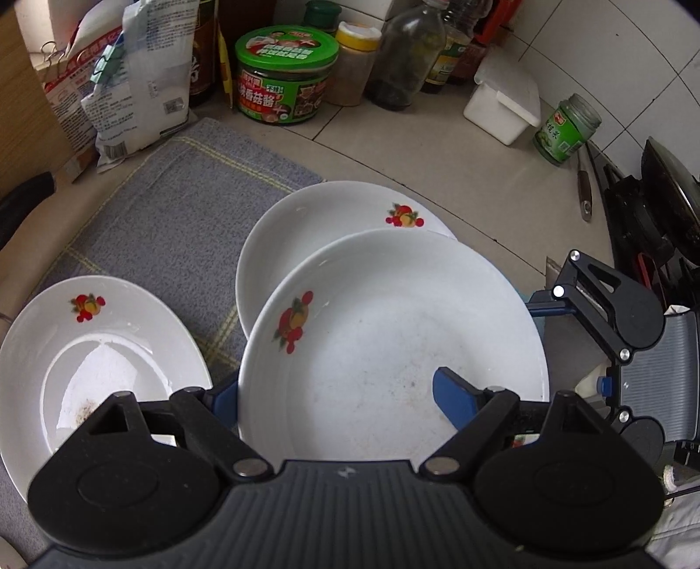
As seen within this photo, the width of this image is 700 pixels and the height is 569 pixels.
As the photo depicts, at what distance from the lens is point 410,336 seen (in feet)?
0.561

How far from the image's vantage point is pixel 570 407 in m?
0.081

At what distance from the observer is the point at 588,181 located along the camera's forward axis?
0.429 metres

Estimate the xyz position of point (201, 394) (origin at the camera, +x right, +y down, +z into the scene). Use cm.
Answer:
(-4.9, 3.4, 9.9)

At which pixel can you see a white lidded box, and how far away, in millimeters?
(503, 101), 341 millimeters

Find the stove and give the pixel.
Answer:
(637, 212)

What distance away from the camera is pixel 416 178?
32.1cm

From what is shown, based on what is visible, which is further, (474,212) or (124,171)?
(474,212)

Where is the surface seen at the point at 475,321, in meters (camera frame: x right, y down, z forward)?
(0.075, 0.016, 0.180)

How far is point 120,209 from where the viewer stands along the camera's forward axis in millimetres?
220

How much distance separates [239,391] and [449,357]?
0.114 meters

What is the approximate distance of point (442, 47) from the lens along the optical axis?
0.280 meters

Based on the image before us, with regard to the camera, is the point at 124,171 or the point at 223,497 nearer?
the point at 223,497

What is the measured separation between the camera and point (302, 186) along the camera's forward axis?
10.71 inches

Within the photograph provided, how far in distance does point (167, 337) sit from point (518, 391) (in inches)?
8.33

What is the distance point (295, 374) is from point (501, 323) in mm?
120

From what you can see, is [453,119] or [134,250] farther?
[453,119]

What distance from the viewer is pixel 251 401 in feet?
0.400

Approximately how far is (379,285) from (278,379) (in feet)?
0.228
